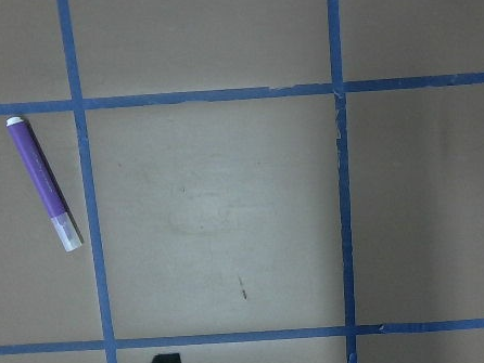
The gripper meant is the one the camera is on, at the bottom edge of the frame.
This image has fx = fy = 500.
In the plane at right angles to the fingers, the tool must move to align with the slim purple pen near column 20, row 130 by 265mm left and 70mm up.
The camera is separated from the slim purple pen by 459mm.
